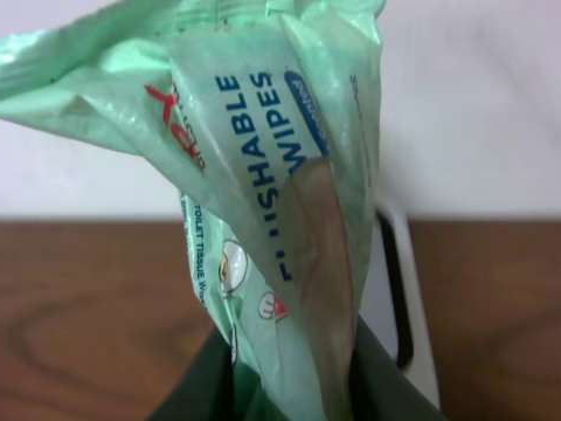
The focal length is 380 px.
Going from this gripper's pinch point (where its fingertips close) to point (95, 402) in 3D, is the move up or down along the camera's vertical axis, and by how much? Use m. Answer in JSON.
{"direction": "down", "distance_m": 0.084}

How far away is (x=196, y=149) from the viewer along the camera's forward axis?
0.063 m

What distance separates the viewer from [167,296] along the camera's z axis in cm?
27.7

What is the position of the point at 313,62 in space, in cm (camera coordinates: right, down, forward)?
(0.7, -3.0, 7.7)

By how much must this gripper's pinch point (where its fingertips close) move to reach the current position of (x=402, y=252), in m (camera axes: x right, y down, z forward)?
(0.060, -0.014, 0.092)

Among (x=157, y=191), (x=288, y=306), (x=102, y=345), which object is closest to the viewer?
(x=288, y=306)

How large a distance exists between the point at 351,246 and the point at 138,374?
221 millimetres

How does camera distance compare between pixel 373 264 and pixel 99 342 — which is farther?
pixel 99 342

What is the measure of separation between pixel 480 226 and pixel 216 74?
0.280 m

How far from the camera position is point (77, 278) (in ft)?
0.968

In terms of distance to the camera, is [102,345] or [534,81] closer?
[534,81]

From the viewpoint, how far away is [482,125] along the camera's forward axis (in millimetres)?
224

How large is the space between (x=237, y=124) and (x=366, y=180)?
30mm

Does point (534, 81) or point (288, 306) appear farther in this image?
point (534, 81)

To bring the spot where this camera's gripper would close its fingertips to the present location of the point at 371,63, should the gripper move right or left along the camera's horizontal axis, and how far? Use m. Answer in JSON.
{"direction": "right", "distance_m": 0.020}

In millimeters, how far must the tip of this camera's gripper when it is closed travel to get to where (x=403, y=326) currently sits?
95

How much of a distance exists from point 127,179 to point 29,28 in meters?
0.111

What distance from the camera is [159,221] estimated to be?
318 mm

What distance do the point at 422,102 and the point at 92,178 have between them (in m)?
0.232

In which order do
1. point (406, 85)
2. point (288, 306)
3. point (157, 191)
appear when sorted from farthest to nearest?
point (157, 191) → point (406, 85) → point (288, 306)

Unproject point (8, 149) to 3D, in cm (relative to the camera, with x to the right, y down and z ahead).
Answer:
(-19.0, -4.3, 26.2)

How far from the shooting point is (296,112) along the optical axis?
0.222ft

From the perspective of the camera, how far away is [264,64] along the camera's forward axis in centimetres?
6.9

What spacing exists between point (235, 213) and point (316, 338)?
0.025 meters

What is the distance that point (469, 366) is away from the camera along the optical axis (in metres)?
0.225

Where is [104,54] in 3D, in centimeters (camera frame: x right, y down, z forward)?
(-3.4, -3.0, 7.3)

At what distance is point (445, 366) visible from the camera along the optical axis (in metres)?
0.226
